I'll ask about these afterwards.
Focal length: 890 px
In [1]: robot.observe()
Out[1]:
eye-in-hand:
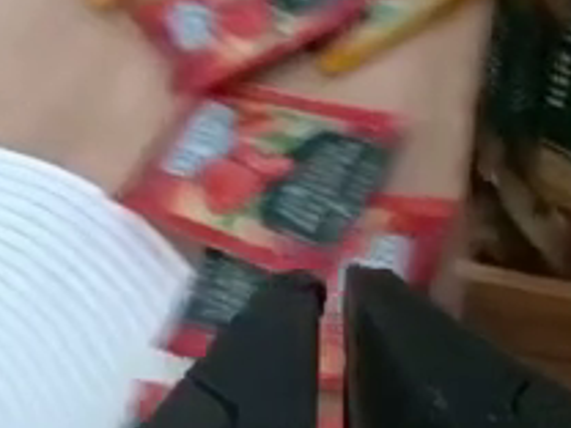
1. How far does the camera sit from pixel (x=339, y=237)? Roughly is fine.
0.26 m
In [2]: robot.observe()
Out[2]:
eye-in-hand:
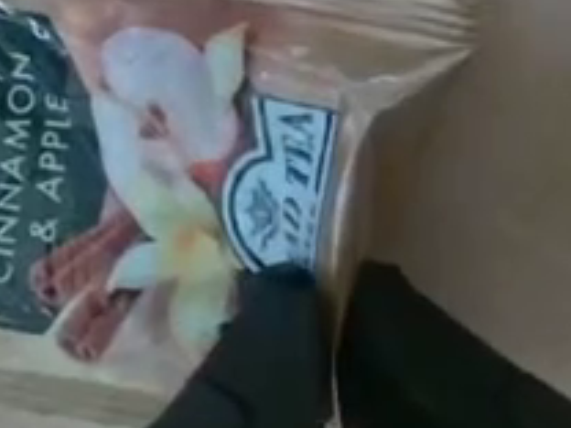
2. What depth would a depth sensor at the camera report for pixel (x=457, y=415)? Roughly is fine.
0.07 m
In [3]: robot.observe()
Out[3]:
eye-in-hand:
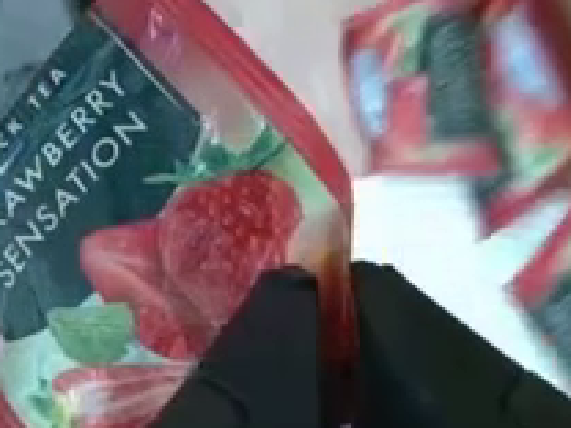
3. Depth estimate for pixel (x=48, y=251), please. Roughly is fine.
0.12 m
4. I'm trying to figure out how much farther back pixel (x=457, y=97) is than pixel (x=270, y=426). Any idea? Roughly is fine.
0.22 m
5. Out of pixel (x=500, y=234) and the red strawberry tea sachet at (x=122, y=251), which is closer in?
the red strawberry tea sachet at (x=122, y=251)
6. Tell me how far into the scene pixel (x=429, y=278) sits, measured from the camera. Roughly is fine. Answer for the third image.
0.34 m
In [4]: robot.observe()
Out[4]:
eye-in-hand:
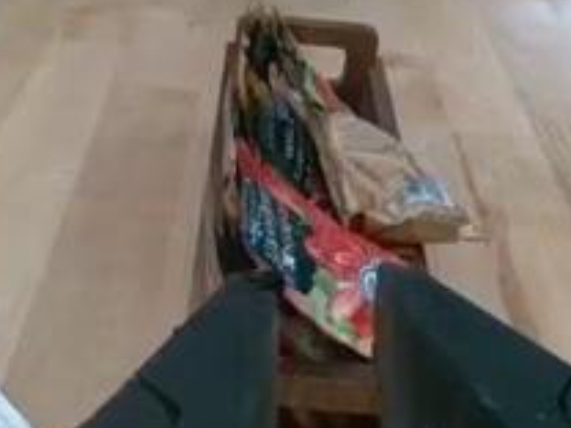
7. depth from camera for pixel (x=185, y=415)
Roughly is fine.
0.07 m
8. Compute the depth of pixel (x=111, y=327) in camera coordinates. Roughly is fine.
0.33 m
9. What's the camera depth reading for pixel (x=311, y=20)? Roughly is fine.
0.42 m
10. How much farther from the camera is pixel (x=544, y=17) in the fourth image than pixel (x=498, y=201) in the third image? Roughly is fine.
0.35 m
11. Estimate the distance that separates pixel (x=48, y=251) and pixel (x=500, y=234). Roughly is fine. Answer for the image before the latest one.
0.20 m
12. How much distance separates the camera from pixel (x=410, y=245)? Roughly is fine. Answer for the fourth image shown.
0.30 m
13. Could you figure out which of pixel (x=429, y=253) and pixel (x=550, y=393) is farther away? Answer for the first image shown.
pixel (x=429, y=253)
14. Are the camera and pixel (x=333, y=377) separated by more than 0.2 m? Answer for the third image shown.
no
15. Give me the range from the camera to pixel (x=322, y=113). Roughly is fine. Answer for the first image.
0.29 m
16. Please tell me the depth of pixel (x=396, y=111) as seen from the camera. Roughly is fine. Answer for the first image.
0.29 m
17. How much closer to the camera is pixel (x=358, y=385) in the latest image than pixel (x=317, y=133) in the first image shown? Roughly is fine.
0.04 m
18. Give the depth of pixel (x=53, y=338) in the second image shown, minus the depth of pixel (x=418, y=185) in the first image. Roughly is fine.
-0.15 m
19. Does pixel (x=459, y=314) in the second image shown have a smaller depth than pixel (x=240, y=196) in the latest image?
yes
